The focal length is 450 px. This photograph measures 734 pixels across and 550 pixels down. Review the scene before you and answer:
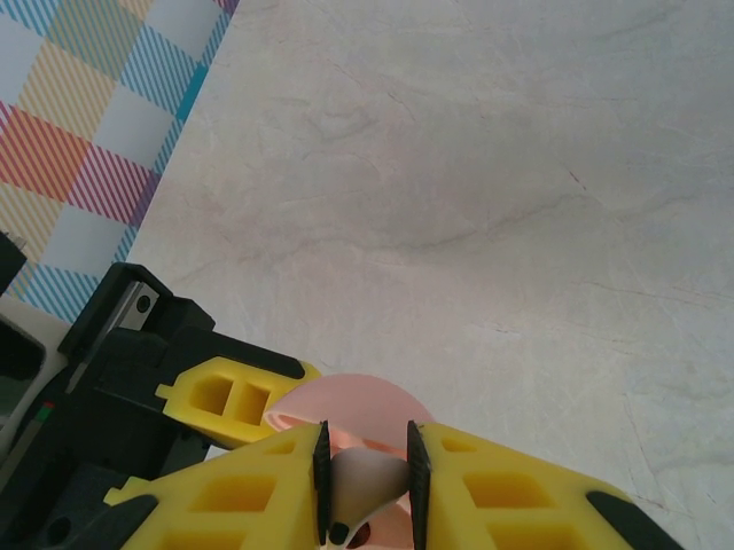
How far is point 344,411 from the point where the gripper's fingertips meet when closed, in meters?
0.013

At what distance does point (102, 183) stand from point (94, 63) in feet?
0.500

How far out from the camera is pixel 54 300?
61.7 cm

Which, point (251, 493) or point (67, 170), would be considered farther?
point (67, 170)

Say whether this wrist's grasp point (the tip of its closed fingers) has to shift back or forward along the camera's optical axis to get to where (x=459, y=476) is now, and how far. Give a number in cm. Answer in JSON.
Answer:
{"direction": "back", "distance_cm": 2.6}

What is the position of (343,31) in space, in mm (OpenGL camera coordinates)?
(-19, 260, -475)

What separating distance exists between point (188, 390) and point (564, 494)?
97 millimetres

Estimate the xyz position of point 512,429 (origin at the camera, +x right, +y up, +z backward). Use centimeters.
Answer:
(9.6, -9.8, -28.7)

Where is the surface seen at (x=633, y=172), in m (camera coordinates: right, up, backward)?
(0.173, 0.066, -0.284)

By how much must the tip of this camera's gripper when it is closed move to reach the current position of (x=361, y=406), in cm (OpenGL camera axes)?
(-0.1, 0.5, -1.3)

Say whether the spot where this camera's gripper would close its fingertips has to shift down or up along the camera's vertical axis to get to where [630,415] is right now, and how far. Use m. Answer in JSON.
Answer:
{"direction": "down", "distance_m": 0.044}

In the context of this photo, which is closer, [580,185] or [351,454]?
[351,454]

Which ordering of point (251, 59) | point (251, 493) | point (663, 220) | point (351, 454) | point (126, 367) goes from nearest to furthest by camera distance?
1. point (251, 493)
2. point (351, 454)
3. point (126, 367)
4. point (663, 220)
5. point (251, 59)

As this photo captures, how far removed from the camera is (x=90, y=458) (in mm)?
124

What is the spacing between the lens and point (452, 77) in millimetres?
381

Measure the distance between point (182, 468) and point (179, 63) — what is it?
64.4cm

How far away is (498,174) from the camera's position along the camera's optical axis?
13.22 inches

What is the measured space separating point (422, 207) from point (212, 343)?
10.39 inches

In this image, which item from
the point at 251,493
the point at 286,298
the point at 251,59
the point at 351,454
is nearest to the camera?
the point at 251,493

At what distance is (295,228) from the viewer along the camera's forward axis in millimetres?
442

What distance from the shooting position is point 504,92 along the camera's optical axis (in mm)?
351

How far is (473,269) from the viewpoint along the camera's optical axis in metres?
0.329

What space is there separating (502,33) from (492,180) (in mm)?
130

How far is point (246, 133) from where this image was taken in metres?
0.527

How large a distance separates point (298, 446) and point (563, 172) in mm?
294

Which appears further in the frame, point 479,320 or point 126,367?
point 479,320

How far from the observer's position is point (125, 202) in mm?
646
